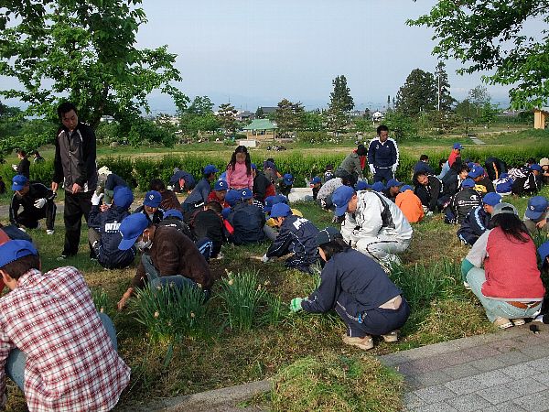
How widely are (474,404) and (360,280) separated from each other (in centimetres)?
113

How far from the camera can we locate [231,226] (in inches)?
290

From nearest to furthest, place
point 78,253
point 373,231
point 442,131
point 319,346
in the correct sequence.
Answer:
point 319,346
point 373,231
point 78,253
point 442,131

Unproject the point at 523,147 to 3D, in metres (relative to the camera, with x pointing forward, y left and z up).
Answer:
(20.41, -9.56, 2.23)

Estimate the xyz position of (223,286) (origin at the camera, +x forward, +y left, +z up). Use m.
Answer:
(4.68, 0.45, -0.70)

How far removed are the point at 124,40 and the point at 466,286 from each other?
405 cm

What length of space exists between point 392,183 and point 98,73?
8458mm

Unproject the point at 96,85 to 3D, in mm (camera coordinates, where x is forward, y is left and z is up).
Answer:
(13859, 4637, 3135)

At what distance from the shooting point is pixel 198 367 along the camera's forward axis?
12.3 feet

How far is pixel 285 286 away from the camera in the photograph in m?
5.52

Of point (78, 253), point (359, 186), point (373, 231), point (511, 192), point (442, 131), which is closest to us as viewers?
point (373, 231)

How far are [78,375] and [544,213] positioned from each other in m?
5.66

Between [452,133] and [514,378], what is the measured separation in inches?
2060

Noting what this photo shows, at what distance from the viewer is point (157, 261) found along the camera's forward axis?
4.35 m

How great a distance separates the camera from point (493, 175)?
14.4 m

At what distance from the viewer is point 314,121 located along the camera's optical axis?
180 feet

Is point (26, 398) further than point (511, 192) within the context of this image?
No

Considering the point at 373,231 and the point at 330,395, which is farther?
the point at 373,231

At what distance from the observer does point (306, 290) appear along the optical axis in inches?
196

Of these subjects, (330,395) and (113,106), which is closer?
(330,395)

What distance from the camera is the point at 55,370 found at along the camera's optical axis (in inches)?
105

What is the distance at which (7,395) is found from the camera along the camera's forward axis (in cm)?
336

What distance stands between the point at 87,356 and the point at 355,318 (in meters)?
2.04
